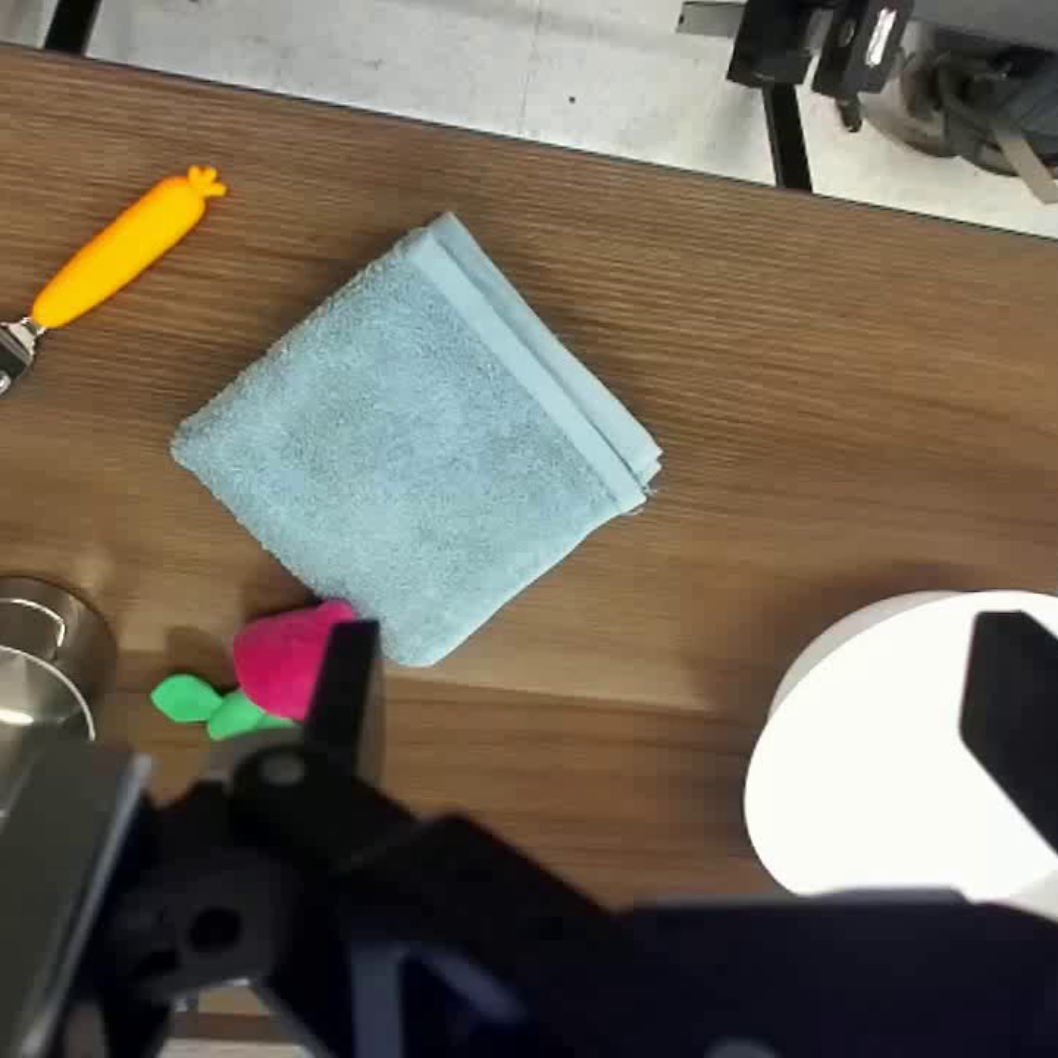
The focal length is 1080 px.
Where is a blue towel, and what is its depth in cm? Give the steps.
Location: (416, 450)
Edges: (289, 568), (556, 339)
Apparent span = √((556 − 289)² + (568 − 339)²) = 352 px
Actual span ≈ 16.8 cm
Depth = focal length × actual span / apparent span = 1080 × 16.8 / 352 = 51.5 cm
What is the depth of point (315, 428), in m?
0.487
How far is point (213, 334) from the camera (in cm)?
48.0
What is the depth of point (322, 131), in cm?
44.3
